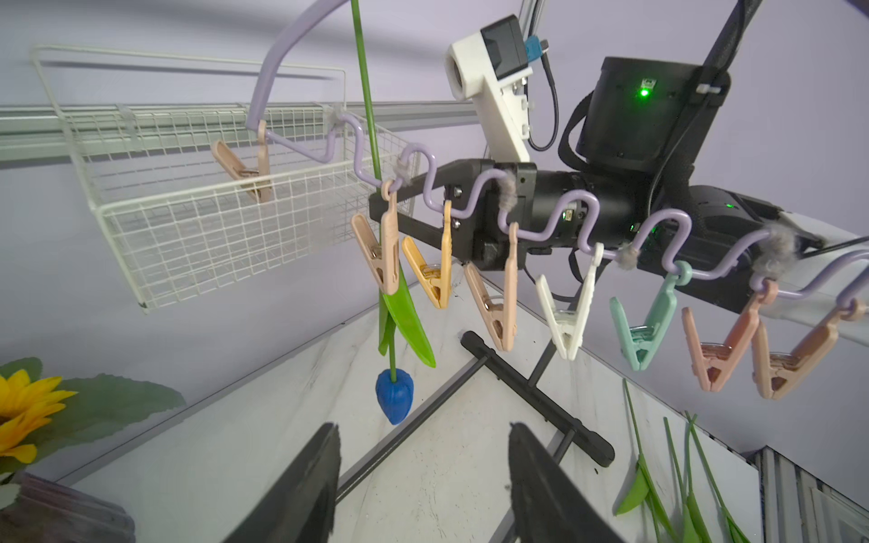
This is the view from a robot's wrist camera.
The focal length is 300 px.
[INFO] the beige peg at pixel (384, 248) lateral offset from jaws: Left 1.2 in
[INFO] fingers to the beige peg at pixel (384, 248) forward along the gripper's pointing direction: 5.3 in
